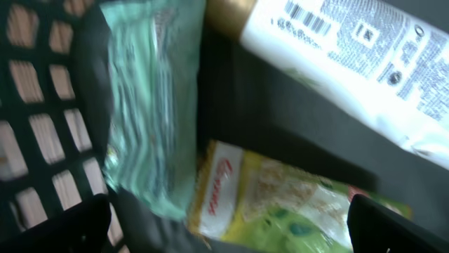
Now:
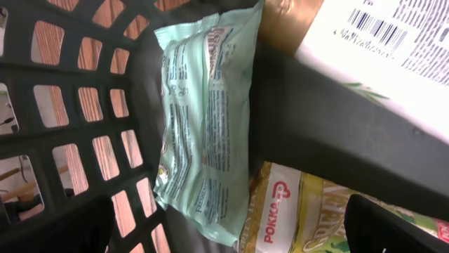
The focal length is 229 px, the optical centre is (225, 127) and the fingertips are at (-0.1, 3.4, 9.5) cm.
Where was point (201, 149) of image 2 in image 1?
[149, 130]
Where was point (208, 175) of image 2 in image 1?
[156, 155]
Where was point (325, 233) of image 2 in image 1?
[263, 204]
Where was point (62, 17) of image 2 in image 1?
out of view
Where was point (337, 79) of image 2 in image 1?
[277, 65]
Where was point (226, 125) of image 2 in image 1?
[172, 106]
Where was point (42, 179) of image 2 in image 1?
out of view
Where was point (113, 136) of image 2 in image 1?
[55, 117]
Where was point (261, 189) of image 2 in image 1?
[207, 167]
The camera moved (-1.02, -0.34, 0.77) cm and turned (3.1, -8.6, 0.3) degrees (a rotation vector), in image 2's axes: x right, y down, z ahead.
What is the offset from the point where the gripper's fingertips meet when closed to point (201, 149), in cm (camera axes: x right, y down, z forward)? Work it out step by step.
In image 1: (149, 130)
Lens distortion: small
Corrected for the turn = (149, 130) rotated by (-3.1, 8.6, -0.3) degrees = (186, 142)
Disparity in x = 186 - 201 = -15 px
Pixels from centre = 186 - 225 = -39 px
Depth = (focal length * move right - pixels from centre * move ahead) / disparity = (229 * (-1.02) - (-39) * 0.77) / (-15) = (-233.58 - (-30.03)) / (-15) = -203.55 / (-15) = 13.6 cm
Right of the camera = (x - centre x) * depth / focal length = (201 - 225) * 13.6 / 229 = -1.4 cm
Down from the camera = (y - centre y) * depth / focal length = (149 - 127) * 13.6 / 229 = 1.3 cm
Offset = (right, down, depth) - fingertips = (-1.4, 1.3, 13.6) - (-0.1, 3.4, 9.5) = (-1.3, -2.1, 4.1) cm
Between the fingers? no
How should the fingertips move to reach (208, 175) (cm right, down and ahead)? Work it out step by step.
In image 1: (156, 155)
Lens distortion: small
Corrected for the turn = (156, 155) rotated by (-3.1, 8.6, -0.3) degrees = (192, 167)
Disparity in x = 192 - 208 = -16 px
Pixels from centre = 192 - 225 = -33 px
Depth = (focal length * move right - pixels from centre * move ahead) / disparity = (229 * (-1.02) - (-33) * 0.77) / (-16) = (-233.58 - (-25.41)) / (-16) = -208.17 / (-16) = 13.0 cm
Right of the camera = (x - centre x) * depth / focal length = (208 - 225) * 13.0 / 229 = -1.0 cm
Down from the camera = (y - centre y) * depth / focal length = (175 - 127) * 13.0 / 229 = 2.7 cm
Offset = (right, down, depth) - fingertips = (-1.0, 2.7, 13.0) - (-0.1, 3.4, 9.5) = (-0.9, -0.7, 3.5) cm
Between the fingers? no
